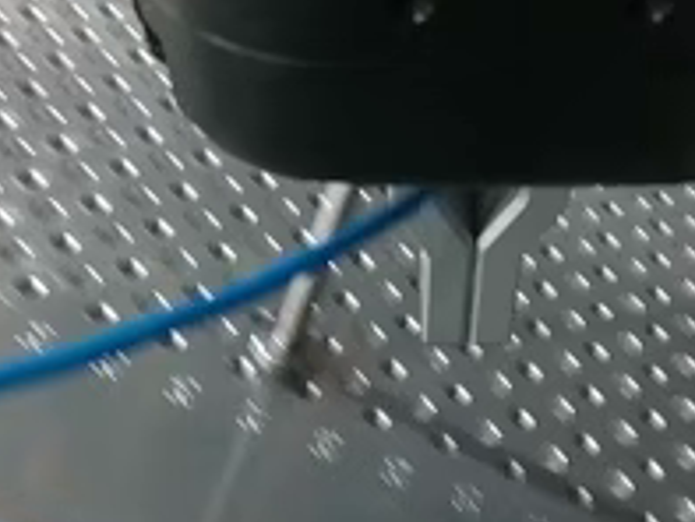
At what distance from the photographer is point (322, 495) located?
0.875 ft

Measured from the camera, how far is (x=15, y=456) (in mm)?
252

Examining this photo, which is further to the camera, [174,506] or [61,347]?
[61,347]

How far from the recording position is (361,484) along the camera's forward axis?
0.893 feet

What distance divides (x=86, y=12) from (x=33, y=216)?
0.375 feet

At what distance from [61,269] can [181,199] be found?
4.9 cm

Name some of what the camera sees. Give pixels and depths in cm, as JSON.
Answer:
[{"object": "thin plain metal post", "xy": [308, 290], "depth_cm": 28.2}]

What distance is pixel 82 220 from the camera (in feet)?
1.031

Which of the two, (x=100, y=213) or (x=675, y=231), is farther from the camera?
(x=675, y=231)

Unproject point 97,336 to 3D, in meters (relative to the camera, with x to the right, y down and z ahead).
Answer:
(-0.065, 0.020, 0.284)

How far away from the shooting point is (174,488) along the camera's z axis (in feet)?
0.843

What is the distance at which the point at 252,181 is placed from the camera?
35.0 cm

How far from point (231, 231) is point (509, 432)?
0.103 m

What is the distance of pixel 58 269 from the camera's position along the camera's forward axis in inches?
11.72

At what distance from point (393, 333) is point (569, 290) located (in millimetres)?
72

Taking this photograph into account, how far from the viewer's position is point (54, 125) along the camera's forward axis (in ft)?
1.123

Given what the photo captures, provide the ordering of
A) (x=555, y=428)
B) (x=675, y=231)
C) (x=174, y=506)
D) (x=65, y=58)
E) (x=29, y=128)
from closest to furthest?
(x=174, y=506) < (x=555, y=428) < (x=29, y=128) < (x=65, y=58) < (x=675, y=231)

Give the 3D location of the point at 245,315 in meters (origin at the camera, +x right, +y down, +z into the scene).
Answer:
(-0.029, 0.015, 0.304)
